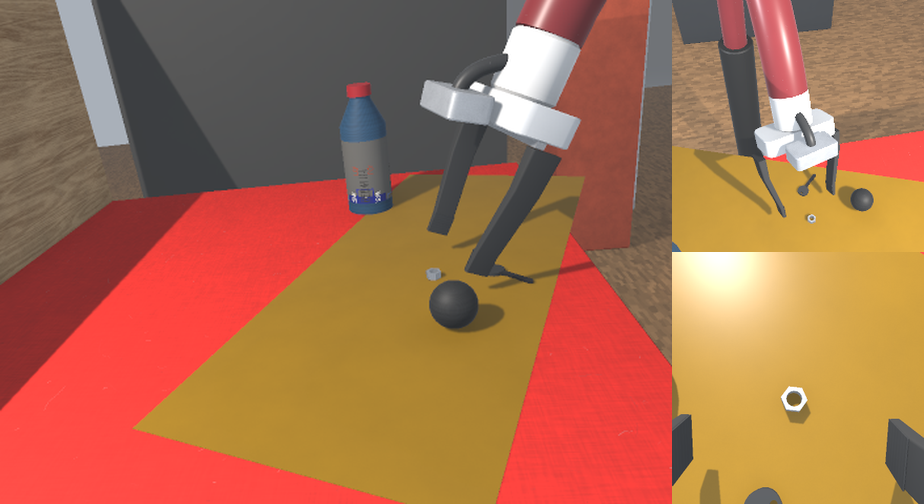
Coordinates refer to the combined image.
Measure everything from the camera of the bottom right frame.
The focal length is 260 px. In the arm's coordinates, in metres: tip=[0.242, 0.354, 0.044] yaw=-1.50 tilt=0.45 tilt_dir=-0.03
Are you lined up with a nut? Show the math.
Nut: at (798, 391)
Spot straight below the gripper: (788, 439)
Offset right in the image ≈ 0.005 m
Offset up in the image ≈ 0.026 m
Image right, in the arm's axes = (cos(yaw), sin(yaw)) = (cos(-1.50), sin(-1.50)) = (0.071, -0.997)
Image up, in the arm's axes = (-sin(yaw), cos(yaw)) = (0.997, 0.071)
Move = offset right * image right + offset up * image up = 0.005 * (0.071, -0.997) + 0.026 * (0.997, 0.071) = (0.026, -0.003) m
New position = tip + move = (0.242, 0.354) + (0.026, -0.003) = (0.268, 0.351) m
Distance to move = sqrt(0.026^2 + (-0.003)^2) = 0.026 m
Lined up (within 0.02 m)? 0.026 >= 0.02, so no
